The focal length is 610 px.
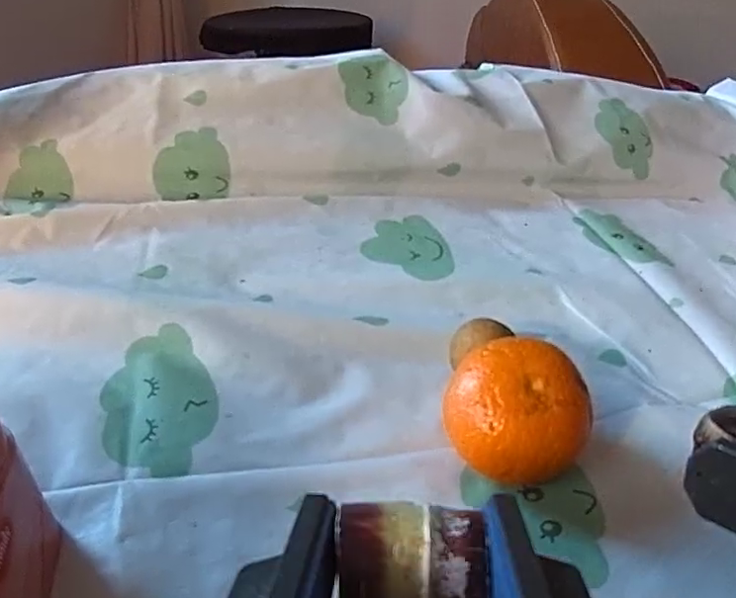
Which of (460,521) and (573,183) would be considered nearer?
(460,521)

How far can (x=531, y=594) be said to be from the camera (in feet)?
0.265

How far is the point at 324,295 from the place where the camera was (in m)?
0.261

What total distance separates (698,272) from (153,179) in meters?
0.309

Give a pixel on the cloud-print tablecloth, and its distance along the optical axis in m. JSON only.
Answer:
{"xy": [248, 276], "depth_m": 0.270}

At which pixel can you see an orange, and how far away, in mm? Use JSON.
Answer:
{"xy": [516, 412], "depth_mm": 165}

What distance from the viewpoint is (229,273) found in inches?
10.68

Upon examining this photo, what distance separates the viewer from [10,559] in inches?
4.68

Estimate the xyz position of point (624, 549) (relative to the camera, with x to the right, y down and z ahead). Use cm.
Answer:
(7.7, 7.5, 15.9)

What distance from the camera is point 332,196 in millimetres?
333

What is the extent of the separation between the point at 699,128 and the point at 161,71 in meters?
0.393

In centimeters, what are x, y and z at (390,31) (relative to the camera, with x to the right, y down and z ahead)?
(7.7, -110.5, 231.6)

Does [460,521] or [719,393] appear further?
[719,393]

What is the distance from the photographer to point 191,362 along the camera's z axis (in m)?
0.217

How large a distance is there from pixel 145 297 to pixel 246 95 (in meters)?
0.158

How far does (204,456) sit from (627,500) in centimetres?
13.7

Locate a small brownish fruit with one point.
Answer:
(480, 335)

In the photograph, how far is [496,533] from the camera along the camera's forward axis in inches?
3.96

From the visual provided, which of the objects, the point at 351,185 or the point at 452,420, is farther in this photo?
the point at 351,185

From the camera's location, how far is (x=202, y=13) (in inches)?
89.37
